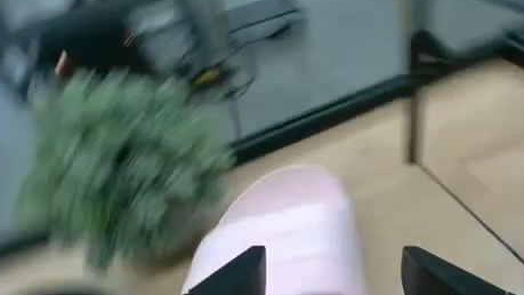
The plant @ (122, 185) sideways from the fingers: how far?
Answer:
It comes to 123mm to the left.
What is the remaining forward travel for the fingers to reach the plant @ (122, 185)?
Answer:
The plant @ (122, 185): 121mm.
